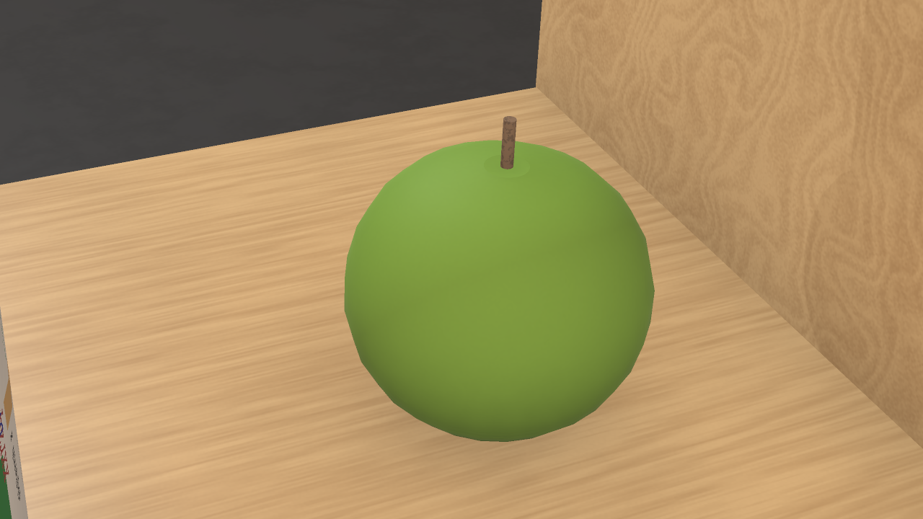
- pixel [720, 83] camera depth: 38 centimeters.
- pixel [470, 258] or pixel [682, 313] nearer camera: Pixel [470, 258].
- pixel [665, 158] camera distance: 41 centimeters.
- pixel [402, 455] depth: 33 centimeters.
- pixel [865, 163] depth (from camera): 34 centimeters.
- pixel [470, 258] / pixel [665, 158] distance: 12 centimeters.
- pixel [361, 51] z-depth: 113 centimeters.
